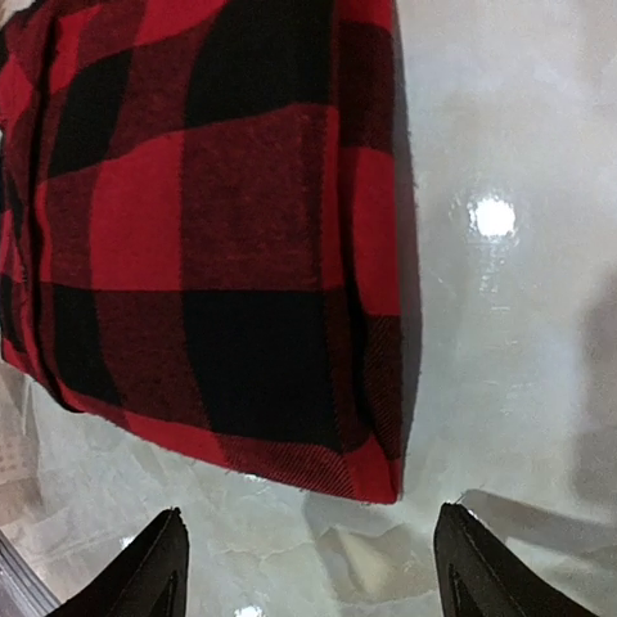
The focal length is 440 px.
1. Operator question: is the red-and-black plaid shirt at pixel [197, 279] to the gripper's left in this view?
Yep.
2. tcp to the red-and-black plaid shirt along the approach axis, how far
Measure in cm. Digits only.
4.0
3. Looking through the gripper camera, what's the vertical distance between the gripper's aim line and the red-and-black plaid shirt in cm?
up by 4.8
